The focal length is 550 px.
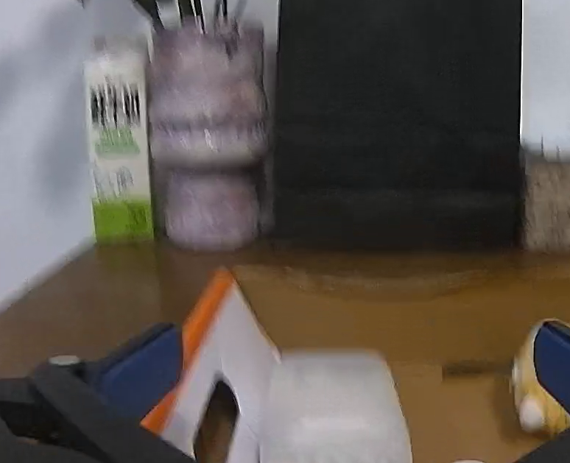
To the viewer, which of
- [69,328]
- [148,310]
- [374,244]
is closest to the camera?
[69,328]

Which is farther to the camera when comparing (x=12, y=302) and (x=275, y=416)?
(x=12, y=302)

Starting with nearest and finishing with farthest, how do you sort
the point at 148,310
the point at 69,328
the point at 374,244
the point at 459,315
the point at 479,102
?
the point at 459,315
the point at 69,328
the point at 148,310
the point at 479,102
the point at 374,244

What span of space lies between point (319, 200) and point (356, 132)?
0.080 m

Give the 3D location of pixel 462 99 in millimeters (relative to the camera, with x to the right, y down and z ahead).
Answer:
(178, -133, 526)

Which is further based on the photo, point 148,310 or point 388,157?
point 388,157

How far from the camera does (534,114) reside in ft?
2.044

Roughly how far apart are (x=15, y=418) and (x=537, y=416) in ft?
0.788

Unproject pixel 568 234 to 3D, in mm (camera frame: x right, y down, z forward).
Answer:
(312, 7, 554)

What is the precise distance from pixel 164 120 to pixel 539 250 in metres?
0.432

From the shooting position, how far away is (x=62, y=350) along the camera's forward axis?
1.254ft

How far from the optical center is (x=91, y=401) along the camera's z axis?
0.280 feet

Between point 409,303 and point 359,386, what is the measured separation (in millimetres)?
85

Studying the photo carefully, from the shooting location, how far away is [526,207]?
55.4cm

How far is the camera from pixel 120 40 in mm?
605

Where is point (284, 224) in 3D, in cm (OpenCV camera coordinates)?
(0.0, -0.7, 58.5)

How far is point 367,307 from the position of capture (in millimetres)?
331

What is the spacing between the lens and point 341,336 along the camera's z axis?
33.8 cm

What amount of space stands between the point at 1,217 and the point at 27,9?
1.019ft

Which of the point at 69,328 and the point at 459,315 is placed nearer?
the point at 459,315

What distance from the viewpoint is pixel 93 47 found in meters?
0.602

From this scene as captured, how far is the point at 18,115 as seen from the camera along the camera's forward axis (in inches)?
28.55
